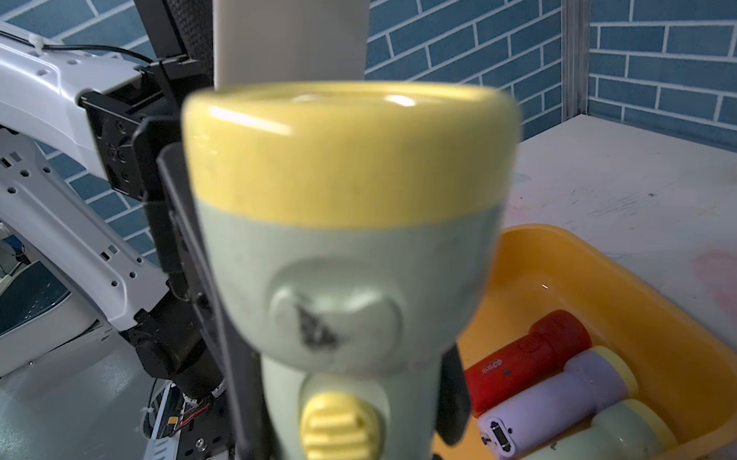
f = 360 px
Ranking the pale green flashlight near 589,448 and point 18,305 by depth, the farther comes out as point 18,305.
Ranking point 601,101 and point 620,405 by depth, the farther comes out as point 601,101.
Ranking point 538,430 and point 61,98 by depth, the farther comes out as point 538,430.
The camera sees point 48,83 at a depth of 8.5 inches.
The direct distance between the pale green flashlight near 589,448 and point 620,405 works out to 1.6 inches.
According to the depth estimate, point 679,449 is 8.5 inches from the camera.
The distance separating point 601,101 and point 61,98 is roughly 33.8 inches.
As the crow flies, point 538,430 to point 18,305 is 42.4 inches.
